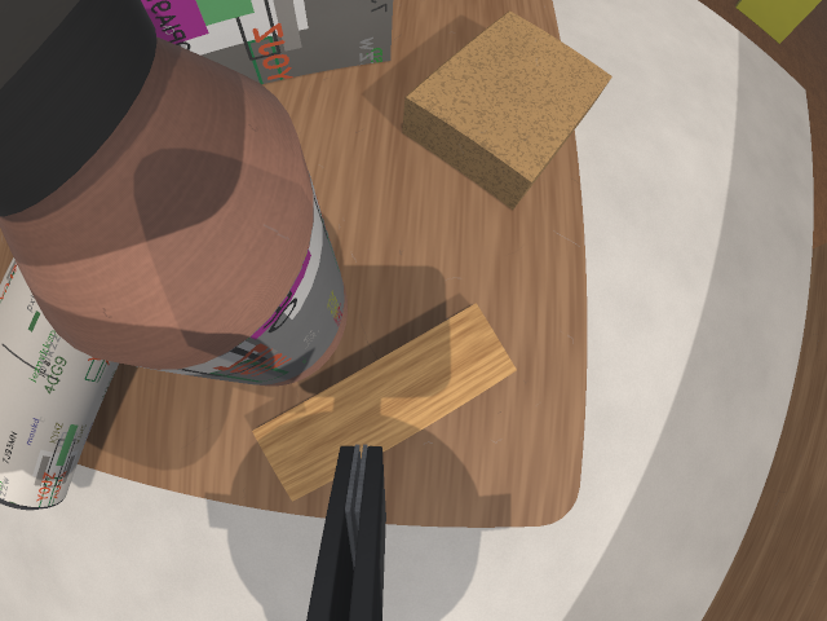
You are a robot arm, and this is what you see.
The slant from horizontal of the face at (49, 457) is 73 deg.
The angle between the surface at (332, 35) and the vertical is 0 deg.
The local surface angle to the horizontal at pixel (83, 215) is 61 deg.
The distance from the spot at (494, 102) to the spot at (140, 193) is 14 cm.
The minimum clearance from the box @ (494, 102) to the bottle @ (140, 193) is 6 cm.
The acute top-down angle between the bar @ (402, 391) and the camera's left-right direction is 31 deg.
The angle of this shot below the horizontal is 78 deg.
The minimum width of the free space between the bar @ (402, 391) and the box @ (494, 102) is 4 cm.
